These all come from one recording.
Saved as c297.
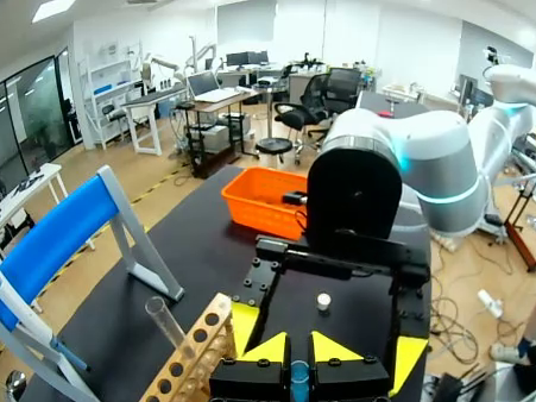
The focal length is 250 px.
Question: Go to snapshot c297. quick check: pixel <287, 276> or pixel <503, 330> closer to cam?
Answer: Closer: pixel <287, 276>

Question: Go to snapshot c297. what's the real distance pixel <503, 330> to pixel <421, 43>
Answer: Looks like 186.6 inches.

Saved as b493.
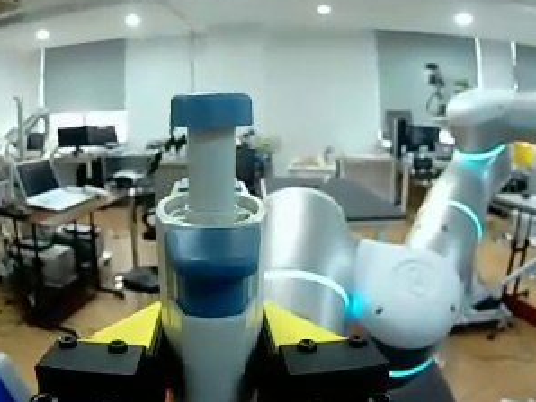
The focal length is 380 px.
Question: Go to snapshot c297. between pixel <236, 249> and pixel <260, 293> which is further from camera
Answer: My answer is pixel <236, 249>.

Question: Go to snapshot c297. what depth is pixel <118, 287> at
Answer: It's about 18.5 inches away.

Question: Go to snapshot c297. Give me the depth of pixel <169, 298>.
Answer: Maybe 17.7 inches.

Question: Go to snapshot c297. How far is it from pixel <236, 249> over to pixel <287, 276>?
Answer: roughly 5.3 inches

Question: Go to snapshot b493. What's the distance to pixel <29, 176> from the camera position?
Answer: 76.9 inches from the camera.

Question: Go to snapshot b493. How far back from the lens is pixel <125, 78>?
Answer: I'd say 206.5 inches.

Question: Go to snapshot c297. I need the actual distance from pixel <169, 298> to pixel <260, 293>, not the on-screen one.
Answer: They're about 14.8 inches apart.

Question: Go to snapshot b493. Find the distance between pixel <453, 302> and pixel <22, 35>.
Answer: approx 219.8 inches

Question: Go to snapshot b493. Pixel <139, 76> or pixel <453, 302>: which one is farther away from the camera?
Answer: Pixel <139, 76>, it's more distant.

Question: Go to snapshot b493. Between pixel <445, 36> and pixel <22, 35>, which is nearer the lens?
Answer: Pixel <22, 35>, it seems.

